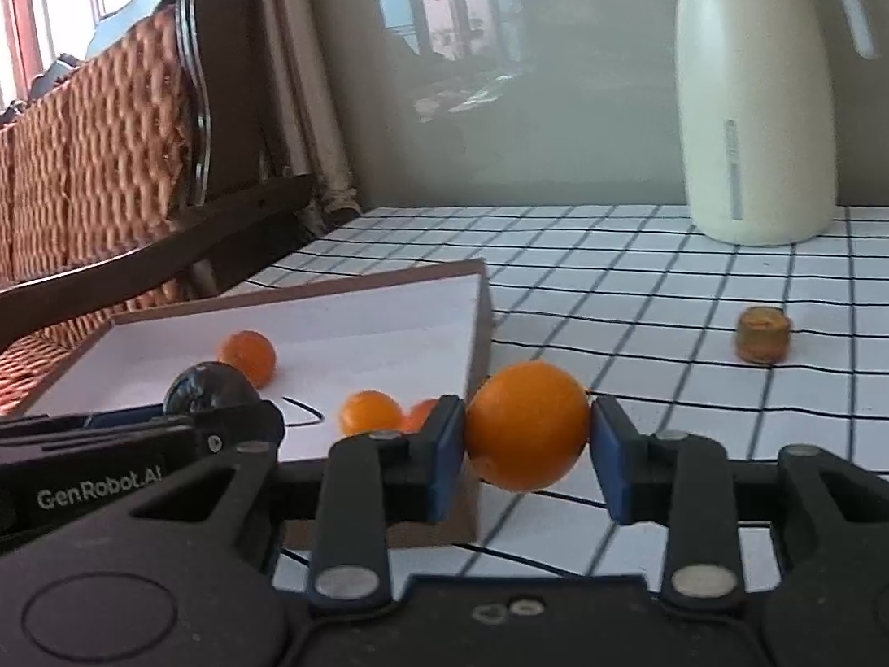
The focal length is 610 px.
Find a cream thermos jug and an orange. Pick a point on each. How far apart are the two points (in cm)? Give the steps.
Cream thermos jug: pixel (752, 57), depth: about 41.2 cm
Orange: pixel (526, 420), depth: about 13.1 cm
Difference across the image: about 25.2 cm
Depth difference = 41.2 - 13.1 = 28.1 cm
Distance = sqrt(difference across the image^2 + depth difference^2) = sqrt(25.2^2 + 28.1^2) = 37.7 cm
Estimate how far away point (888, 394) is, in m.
0.268
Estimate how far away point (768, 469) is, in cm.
8.8
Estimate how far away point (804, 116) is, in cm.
42.2
